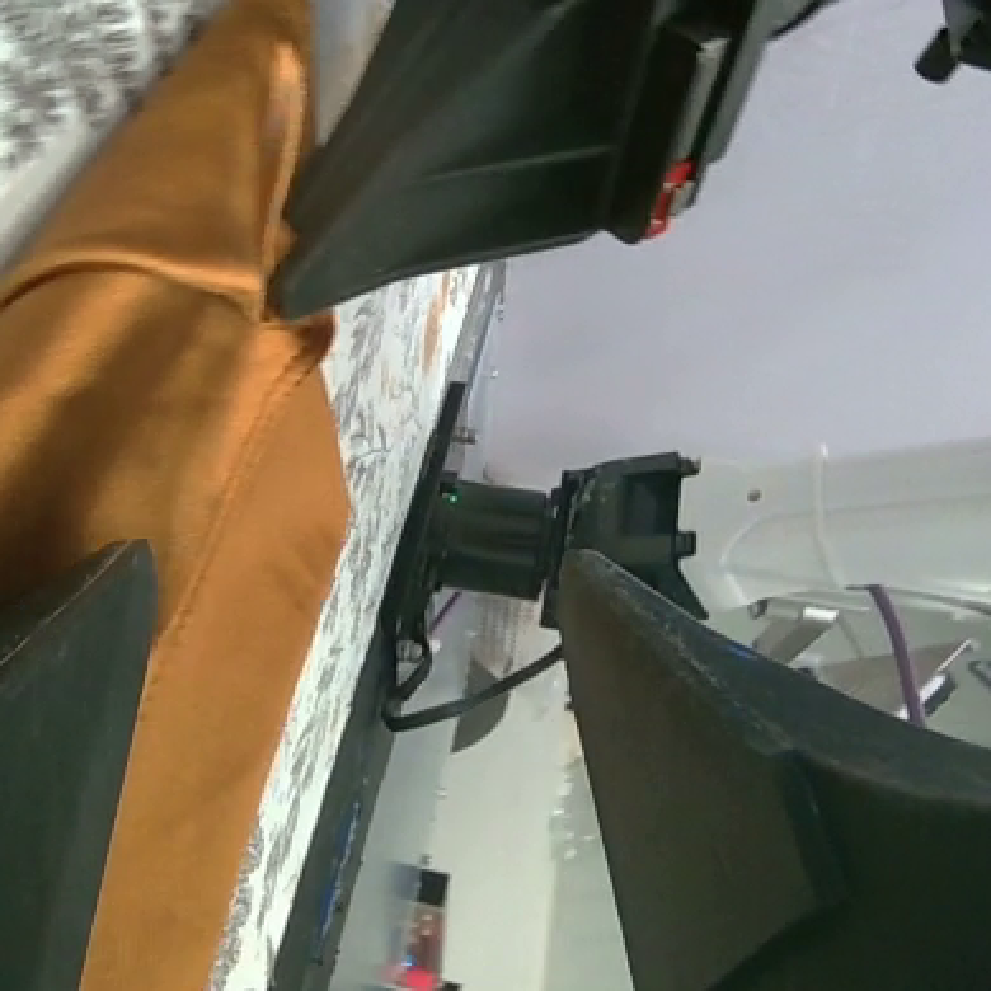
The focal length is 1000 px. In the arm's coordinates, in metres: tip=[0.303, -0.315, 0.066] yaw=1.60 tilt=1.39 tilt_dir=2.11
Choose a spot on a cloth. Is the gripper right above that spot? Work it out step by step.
Cloth: pixel (130, 397)
Where the gripper would land: (141, 544)
Gap right in the picture ≈ -0.001 m
Gap up in the picture ≈ 0.025 m
Picture right, in the arm's axes = (cos(yaw), sin(yaw)) = (cos(1.60), sin(1.60)) = (-0.029, 1.000)
Picture up, in the arm's axes = (-sin(yaw), cos(yaw)) = (-1.000, -0.029)
Move = gap right × picture right + gap up × picture up = -0.001 × (-0.029, 1.000) + 0.025 × (-1.000, -0.029) = (-0.025, -0.002) m
New position = tip + move = (0.303, -0.315) + (-0.025, -0.002) = (0.278, -0.317) m
Distance to move = √((-0.025)² + (-0.002)²) = 0.025 m
Lined up (within 0.02 m)? 0.025 ≥ 0.02, so no
